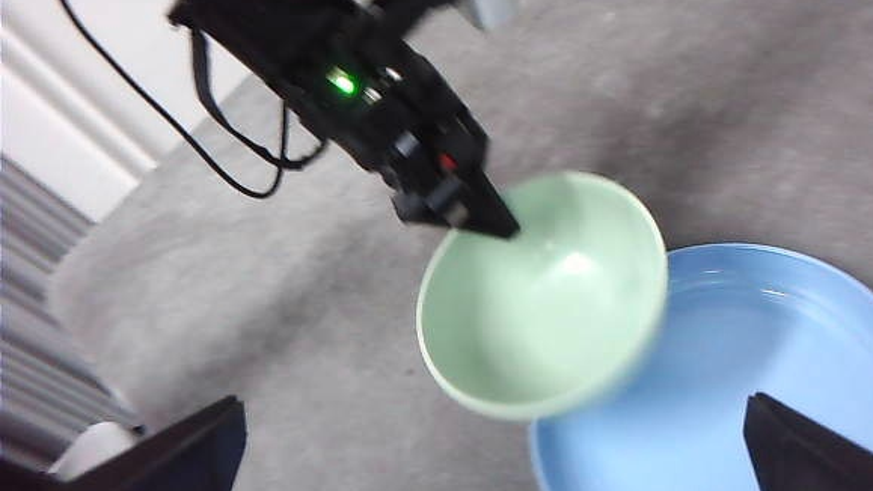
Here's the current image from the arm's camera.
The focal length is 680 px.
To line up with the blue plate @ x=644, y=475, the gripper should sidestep right.
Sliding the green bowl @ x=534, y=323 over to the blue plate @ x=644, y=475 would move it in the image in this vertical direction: down.
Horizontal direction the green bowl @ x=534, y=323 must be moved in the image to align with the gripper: left.
